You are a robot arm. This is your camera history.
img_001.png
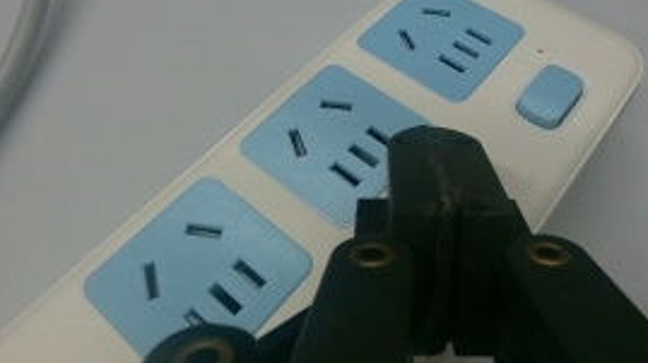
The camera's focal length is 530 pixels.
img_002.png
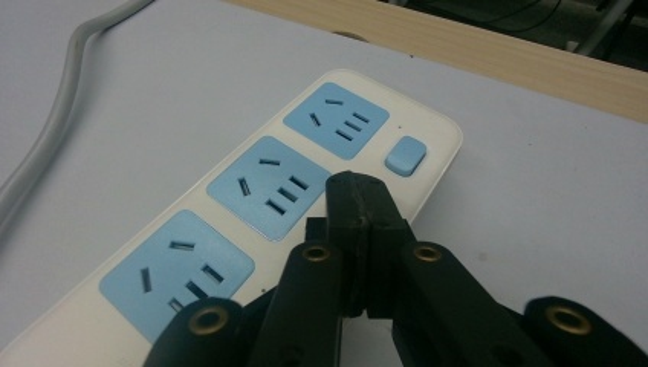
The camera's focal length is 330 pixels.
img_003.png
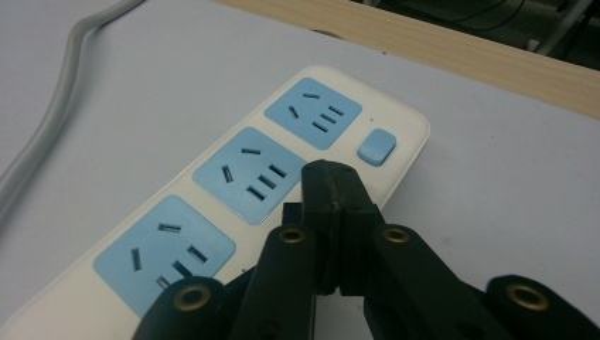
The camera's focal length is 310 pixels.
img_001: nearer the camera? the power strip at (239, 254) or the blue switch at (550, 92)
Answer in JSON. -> {"result": "power strip"}
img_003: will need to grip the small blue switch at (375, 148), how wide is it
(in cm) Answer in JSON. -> {"result_cm": 1.1}
